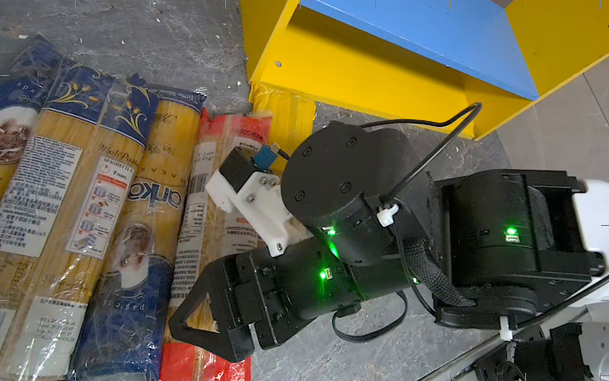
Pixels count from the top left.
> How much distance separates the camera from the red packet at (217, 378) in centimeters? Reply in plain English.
The z-distance from the camera to the red packet at (217, 378) is 29.0 cm.
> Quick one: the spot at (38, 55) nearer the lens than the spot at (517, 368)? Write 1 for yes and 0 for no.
1
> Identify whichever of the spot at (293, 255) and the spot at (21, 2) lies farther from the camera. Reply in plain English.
Seen from the camera, of the spot at (293, 255) and the spot at (21, 2) the further one is the spot at (21, 2).
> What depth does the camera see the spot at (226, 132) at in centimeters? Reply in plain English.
Along the camera's viewing axis, the spot at (226, 132) is 38.4 cm out.
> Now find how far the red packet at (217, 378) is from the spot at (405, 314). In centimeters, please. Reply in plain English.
The distance separating the spot at (405, 314) and the red packet at (217, 378) is roughly 25.0 cm.
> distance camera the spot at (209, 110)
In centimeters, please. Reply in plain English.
Looking through the camera, the spot at (209, 110) is about 43.7 cm away.
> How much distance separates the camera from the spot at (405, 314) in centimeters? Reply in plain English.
The spot at (405, 314) appears at a camera distance of 43.0 cm.
